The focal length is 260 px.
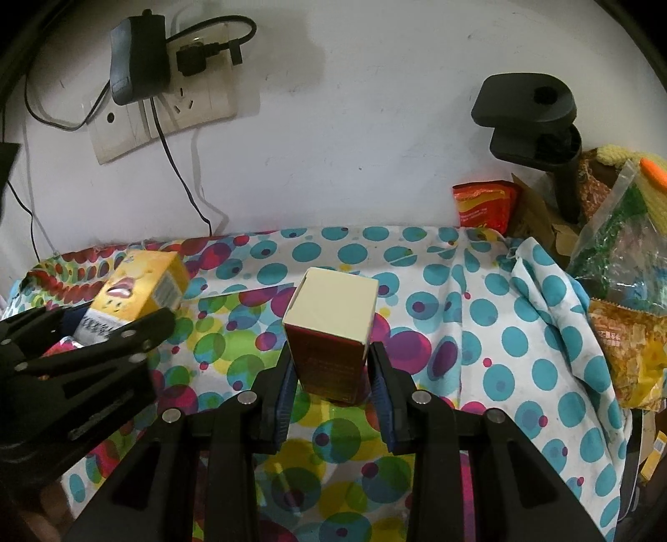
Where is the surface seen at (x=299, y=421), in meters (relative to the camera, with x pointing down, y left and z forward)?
(0.073, 0.017, 0.120)

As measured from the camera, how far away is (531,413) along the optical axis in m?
0.104

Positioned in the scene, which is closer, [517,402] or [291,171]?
[517,402]

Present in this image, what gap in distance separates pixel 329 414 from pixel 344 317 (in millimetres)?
71

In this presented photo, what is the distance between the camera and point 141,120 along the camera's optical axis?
0.142 m

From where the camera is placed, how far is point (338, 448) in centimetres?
10.9

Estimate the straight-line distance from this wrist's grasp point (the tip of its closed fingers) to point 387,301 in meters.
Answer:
0.061

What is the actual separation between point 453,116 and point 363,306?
0.615ft

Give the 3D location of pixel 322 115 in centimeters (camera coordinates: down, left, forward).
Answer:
(-13.0, 0.8, 16.9)

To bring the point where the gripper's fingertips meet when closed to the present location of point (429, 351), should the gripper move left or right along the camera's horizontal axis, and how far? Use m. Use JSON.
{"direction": "right", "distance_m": 0.057}

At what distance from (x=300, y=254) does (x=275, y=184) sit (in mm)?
67

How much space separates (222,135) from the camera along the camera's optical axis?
0.173 meters

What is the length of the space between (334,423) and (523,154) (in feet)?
0.726

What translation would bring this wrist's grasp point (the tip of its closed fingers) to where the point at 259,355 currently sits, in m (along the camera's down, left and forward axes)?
(0.008, 0.046, 0.020)

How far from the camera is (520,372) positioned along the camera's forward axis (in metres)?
0.124

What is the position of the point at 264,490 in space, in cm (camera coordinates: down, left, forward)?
(10.2, 3.4, 9.3)

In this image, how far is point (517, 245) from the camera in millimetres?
202

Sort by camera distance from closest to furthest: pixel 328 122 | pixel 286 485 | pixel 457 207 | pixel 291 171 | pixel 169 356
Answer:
pixel 286 485 < pixel 169 356 < pixel 328 122 < pixel 291 171 < pixel 457 207

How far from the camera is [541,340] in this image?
0.445ft

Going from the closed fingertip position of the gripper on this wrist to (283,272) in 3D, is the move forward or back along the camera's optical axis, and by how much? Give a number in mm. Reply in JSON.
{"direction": "forward", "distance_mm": 70}

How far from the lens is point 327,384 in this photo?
10.9 cm

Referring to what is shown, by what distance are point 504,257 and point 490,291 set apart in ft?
0.177

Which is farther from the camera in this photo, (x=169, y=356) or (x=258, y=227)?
(x=258, y=227)

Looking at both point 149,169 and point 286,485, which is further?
point 149,169

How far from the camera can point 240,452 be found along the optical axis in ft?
0.172

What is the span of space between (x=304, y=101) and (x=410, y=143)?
9.2 centimetres

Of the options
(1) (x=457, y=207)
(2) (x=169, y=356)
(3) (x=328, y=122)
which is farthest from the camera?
(1) (x=457, y=207)
